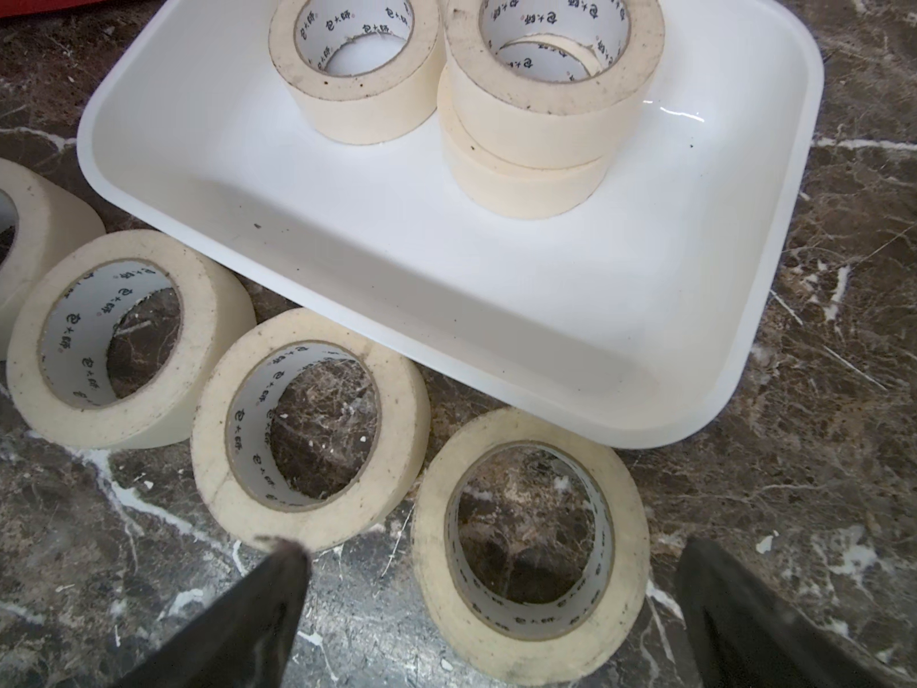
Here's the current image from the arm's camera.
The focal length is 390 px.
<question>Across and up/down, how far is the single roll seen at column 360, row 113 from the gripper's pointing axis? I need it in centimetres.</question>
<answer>9.1 centimetres left and 10.0 centimetres up</answer>
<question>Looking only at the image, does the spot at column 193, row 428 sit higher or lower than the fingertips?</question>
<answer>higher</answer>
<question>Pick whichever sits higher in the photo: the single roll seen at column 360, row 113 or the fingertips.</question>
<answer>the single roll seen at column 360, row 113</answer>
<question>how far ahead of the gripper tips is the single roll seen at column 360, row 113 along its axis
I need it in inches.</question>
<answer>about 8.8 inches</answer>
